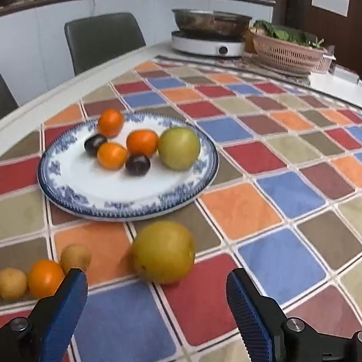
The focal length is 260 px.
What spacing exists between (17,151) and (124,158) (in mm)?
183

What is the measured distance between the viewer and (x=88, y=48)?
80.9 centimetres

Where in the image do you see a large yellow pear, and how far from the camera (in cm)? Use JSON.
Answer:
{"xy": [163, 251], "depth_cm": 17.7}

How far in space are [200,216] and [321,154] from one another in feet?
0.792

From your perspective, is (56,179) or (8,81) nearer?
(56,179)

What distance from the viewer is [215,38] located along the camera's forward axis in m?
0.726

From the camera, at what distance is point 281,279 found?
20.6cm

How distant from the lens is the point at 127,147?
308 mm

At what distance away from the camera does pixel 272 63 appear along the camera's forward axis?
2.262 ft

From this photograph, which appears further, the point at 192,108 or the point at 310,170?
the point at 192,108

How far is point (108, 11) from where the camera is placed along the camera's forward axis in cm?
126.0

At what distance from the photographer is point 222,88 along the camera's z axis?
54.1 cm

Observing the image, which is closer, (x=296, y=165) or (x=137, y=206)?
(x=137, y=206)

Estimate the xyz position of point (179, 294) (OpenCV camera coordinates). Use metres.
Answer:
(0.000, 0.089, 0.193)

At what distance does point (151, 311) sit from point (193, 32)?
0.804m

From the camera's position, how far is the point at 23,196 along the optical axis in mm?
265

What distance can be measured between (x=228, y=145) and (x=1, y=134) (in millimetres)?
380

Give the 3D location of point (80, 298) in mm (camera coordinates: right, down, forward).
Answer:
(-45, 54, 105)
